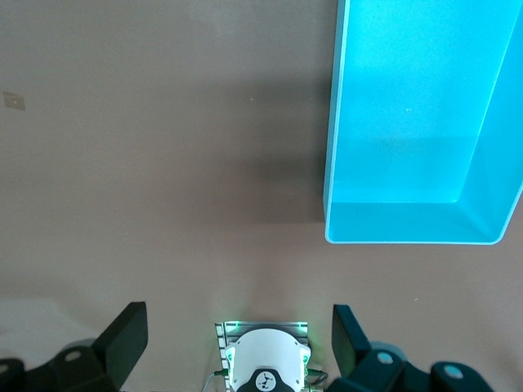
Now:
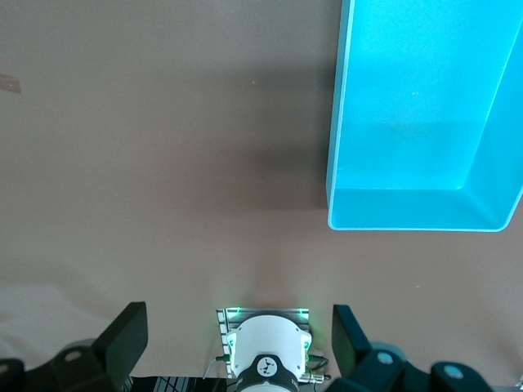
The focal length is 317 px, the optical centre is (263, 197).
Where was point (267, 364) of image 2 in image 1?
[266, 379]
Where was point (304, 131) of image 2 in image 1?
[301, 147]
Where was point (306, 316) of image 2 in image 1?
[305, 329]
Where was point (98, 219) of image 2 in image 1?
[98, 232]
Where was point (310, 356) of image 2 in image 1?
[310, 370]
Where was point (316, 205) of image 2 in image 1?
[314, 218]
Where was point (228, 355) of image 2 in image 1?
[226, 370]
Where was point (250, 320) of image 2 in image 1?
[249, 334]
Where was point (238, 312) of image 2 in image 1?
[236, 325]
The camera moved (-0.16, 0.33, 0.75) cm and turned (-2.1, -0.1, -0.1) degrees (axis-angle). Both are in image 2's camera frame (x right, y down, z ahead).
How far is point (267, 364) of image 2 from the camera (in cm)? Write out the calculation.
Same point in image 1: (266, 379)
Lens distortion: small
With the camera's turn undone = (266, 379) rotated by (2.1, 0.1, 0.1) degrees = (266, 364)
Parallax in x = 266 - 267 = -1 px, too small to triangulate
Depth ≈ 57.9 cm
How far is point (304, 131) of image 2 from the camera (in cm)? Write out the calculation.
Same point in image 1: (301, 147)
Lens distortion: small
With the camera's turn undone = (301, 147) rotated by (2.1, 0.1, 0.1) degrees = (302, 135)
Parallax in y = 135 - 131 = 4 px, too small to triangulate
Depth ≈ 46.9 cm
